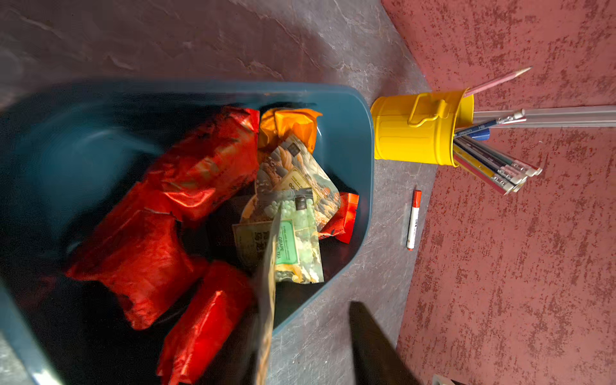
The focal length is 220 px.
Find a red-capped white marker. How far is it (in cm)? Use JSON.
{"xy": [418, 193], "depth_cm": 51.2}
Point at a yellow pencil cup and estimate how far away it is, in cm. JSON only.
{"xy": [418, 122], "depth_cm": 26.3}
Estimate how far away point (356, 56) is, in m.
0.281
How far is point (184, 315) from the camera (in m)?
0.123
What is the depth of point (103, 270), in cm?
11.2
